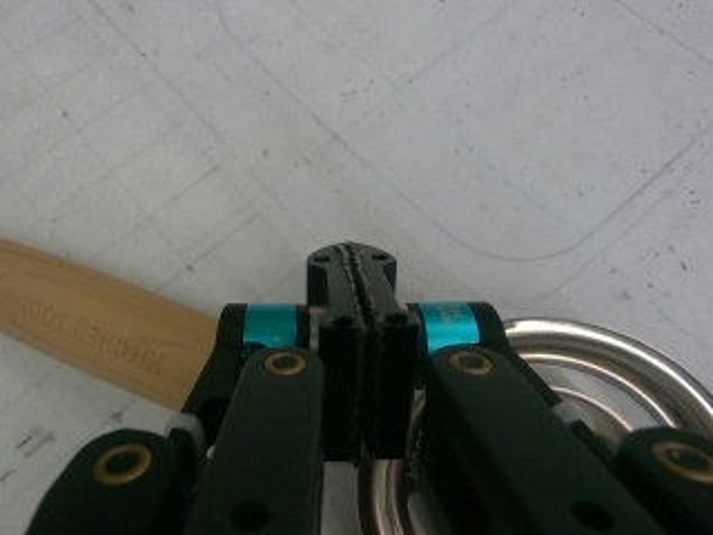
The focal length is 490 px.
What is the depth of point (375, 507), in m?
0.091
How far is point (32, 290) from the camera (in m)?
0.113
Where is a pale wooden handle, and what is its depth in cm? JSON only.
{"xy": [63, 319], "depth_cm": 11.1}
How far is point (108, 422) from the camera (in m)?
0.116
